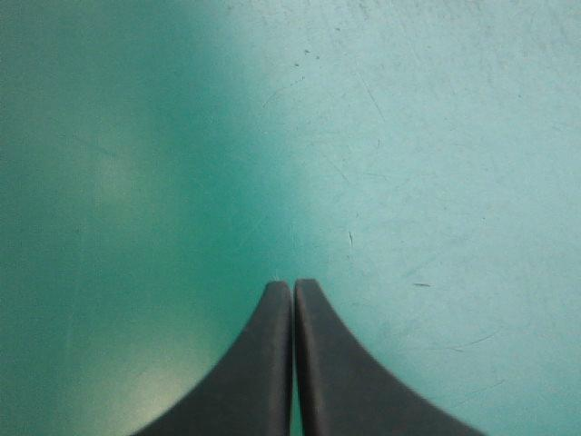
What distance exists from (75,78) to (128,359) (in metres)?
0.22

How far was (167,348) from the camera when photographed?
280 millimetres

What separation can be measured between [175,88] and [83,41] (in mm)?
96

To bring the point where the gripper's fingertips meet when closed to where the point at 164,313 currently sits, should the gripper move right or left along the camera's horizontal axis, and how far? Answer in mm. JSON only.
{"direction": "left", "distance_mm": 79}

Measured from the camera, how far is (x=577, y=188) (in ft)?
0.92

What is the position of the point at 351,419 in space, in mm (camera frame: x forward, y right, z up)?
(61, 9, -30)

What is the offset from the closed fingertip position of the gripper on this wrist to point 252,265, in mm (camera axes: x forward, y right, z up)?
(169, -24, -14)

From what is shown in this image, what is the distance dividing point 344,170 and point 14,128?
0.835ft

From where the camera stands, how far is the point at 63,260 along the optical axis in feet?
1.01

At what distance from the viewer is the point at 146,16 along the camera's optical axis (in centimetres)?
36.7

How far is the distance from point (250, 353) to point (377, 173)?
9.10 inches

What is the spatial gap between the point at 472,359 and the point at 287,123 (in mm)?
189

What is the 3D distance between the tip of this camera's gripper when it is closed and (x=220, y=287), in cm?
17.5

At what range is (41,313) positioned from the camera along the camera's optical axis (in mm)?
297

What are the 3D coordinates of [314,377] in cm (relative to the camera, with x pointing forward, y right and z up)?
(7.4, 0.5, -3.0)

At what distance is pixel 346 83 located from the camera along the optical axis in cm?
32.4

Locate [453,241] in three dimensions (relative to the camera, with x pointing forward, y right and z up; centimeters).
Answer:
(27.9, 10.3, -2.8)

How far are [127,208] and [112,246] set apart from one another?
2.8cm

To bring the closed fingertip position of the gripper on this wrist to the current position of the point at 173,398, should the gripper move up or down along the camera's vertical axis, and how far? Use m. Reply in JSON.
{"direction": "down", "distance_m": 0.090}

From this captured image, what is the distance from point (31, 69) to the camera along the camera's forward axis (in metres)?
0.36

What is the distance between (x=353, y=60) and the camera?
329mm

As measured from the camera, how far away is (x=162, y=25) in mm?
361

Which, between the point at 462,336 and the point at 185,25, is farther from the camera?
the point at 185,25
